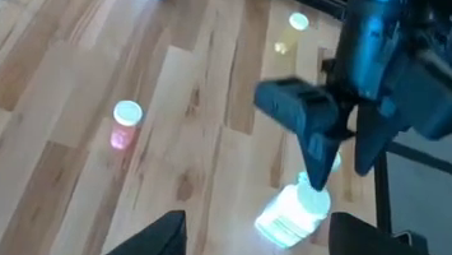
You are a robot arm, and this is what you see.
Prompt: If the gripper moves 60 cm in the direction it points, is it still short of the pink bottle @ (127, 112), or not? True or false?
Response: false

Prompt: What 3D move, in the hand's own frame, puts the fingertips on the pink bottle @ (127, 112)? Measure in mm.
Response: Using the gripper's own axes, the move from the fingertips to the pink bottle @ (127, 112) is 111 mm left, 40 mm down and 304 mm forward.

